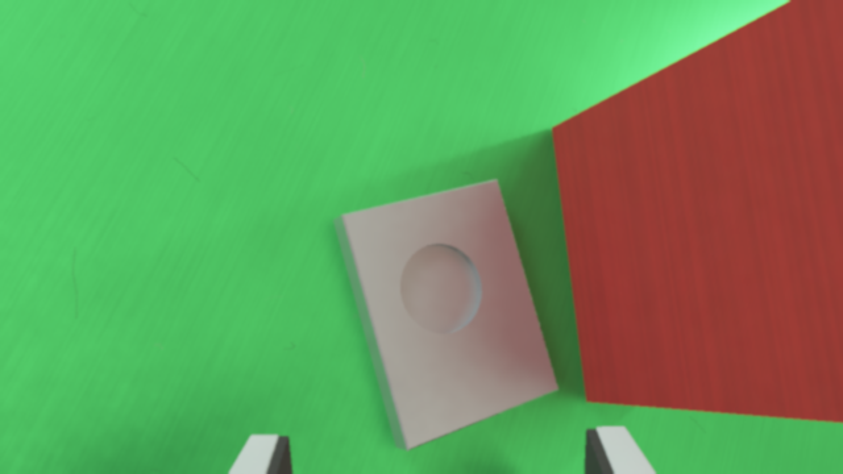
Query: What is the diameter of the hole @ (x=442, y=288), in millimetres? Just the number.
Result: 27
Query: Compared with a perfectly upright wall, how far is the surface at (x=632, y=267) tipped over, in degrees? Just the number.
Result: 0
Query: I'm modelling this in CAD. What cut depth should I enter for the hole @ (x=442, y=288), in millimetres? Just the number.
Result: 3
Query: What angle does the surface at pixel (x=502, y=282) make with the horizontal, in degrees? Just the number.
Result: 0
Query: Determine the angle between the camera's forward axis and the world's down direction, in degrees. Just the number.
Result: 26
